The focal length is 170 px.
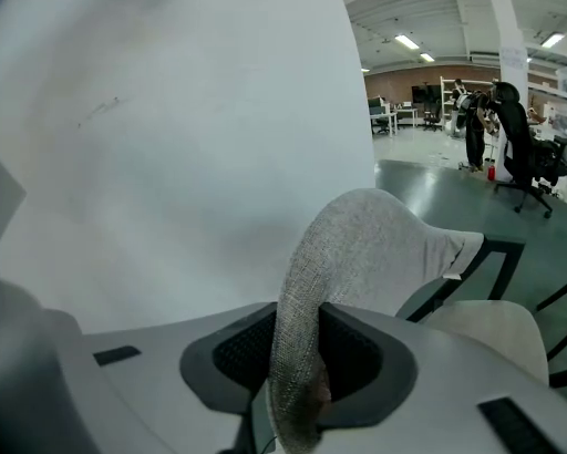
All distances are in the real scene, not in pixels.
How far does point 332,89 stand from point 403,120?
273.12 inches

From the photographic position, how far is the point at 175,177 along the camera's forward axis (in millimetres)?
299

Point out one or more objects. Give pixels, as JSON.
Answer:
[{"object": "seat", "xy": [485, 328]}]

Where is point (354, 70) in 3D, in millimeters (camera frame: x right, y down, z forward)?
(253, -589, 446)

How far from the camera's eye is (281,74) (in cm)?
33.4

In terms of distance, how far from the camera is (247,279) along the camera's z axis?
1.567ft

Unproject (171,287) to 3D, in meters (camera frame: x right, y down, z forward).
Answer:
(-0.267, 0.143, 0.353)

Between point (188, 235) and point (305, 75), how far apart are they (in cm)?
51.2

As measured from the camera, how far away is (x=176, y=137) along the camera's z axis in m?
0.275

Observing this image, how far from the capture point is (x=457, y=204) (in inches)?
40.63

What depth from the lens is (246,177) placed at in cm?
38.3

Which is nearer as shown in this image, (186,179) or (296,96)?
(186,179)

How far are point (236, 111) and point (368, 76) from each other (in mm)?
7505

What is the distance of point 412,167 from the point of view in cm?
183.7

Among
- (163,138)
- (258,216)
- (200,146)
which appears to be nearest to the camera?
(163,138)

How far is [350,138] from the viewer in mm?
543

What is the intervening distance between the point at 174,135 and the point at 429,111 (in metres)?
7.197

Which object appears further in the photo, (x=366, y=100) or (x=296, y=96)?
(x=366, y=100)
